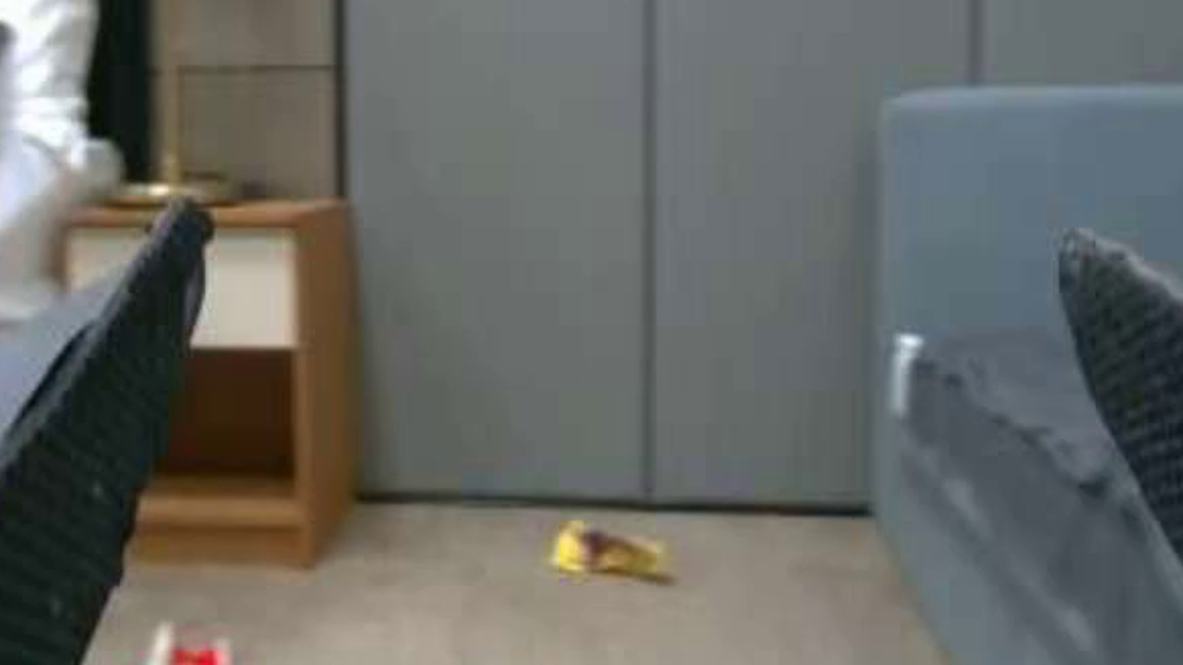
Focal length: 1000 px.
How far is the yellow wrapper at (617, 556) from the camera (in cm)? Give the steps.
True size: about 18.0 cm
Edges: (554, 541), (668, 569)
Apparent size = sqrt((668 - 554)^2 + (569 - 541)^2) = 117 px
Depth = focal length * true size / apparent size = 1000 * 18.0 / 117 = 153.8 cm
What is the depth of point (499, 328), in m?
1.726
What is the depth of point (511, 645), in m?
1.276
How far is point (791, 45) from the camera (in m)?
1.630
